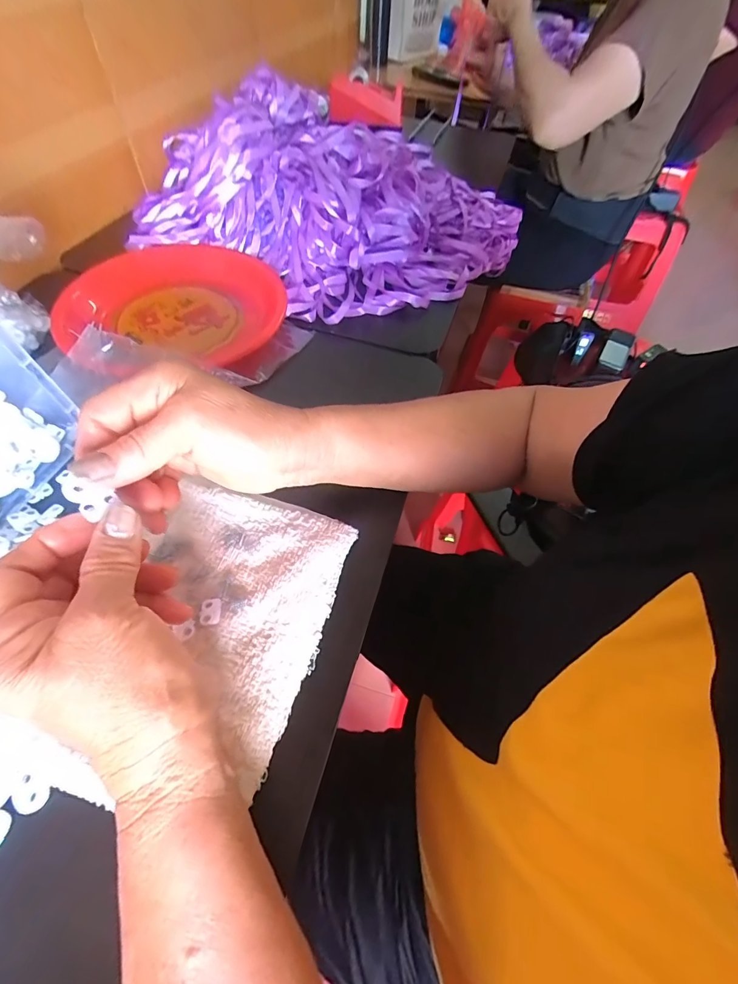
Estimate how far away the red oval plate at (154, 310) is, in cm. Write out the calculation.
Edge pixels: (61, 293), (286, 314)
Real span ≈ 25.2 cm
Apparent span = √((286 - 61)² + (314 - 293)²) = 226 px
Focal length ≈ 410 px
Distance = focal length · real span / apparent span = 410 · 25.2 / 226 = 45.7 cm
